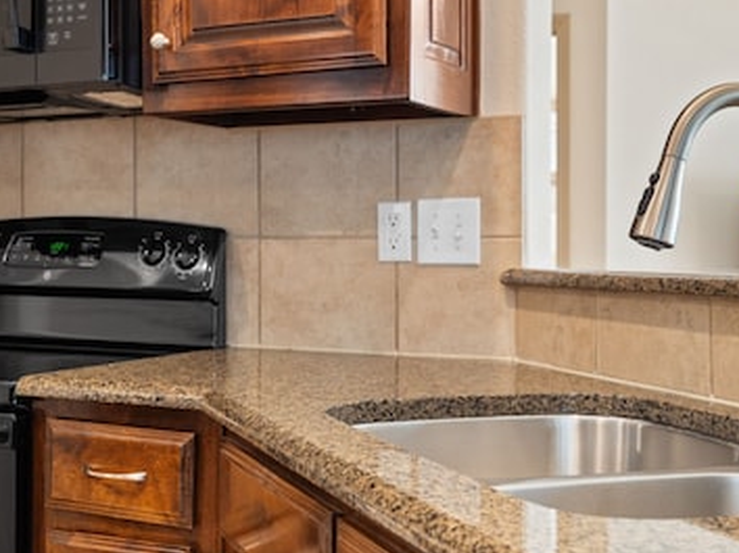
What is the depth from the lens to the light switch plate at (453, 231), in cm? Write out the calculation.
Edges: (449, 197), (449, 265)
Physical span parallel to the image plane ≈ 13.0 cm
Span in pixels = 265 − 197 = 68 px
Focal length ≈ 1080 px
Depth = focal length × physical span / span in pixels = 1080 × 13.0 / 68 = 206.5 cm
